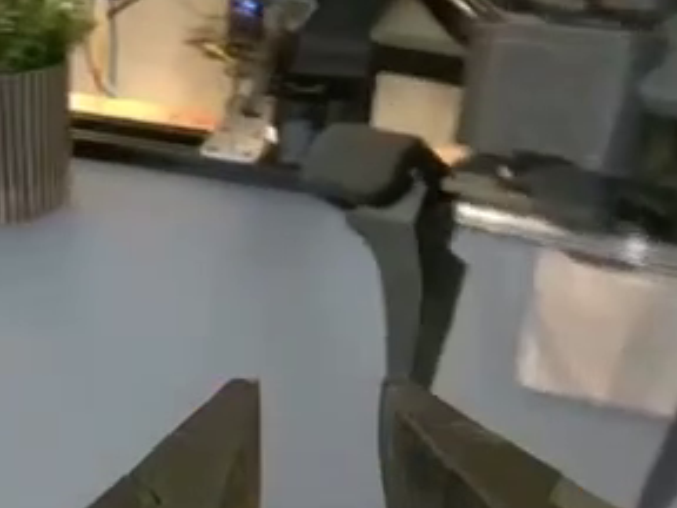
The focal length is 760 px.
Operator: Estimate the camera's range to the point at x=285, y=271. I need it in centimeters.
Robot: About 56.1 cm.
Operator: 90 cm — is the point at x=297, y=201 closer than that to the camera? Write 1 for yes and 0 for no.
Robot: 1
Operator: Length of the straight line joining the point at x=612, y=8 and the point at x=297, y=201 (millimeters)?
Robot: About 468 mm.
